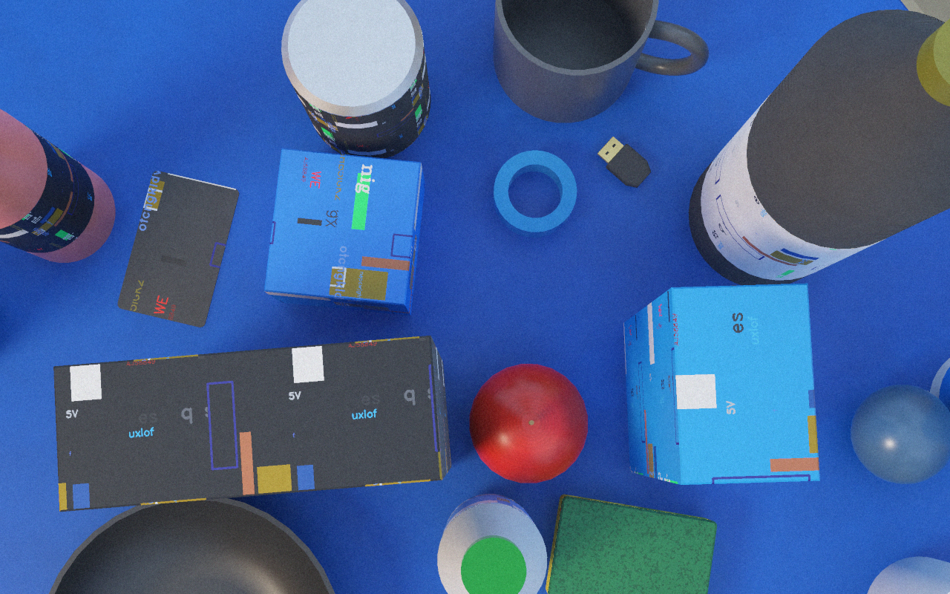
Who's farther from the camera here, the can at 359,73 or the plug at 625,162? the plug
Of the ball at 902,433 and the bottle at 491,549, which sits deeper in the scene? the ball
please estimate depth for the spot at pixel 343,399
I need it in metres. about 0.510 m
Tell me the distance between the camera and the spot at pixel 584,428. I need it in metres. about 0.661 m
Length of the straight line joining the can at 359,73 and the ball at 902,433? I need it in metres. about 0.350 m
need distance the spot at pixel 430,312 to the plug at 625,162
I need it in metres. about 0.147 m
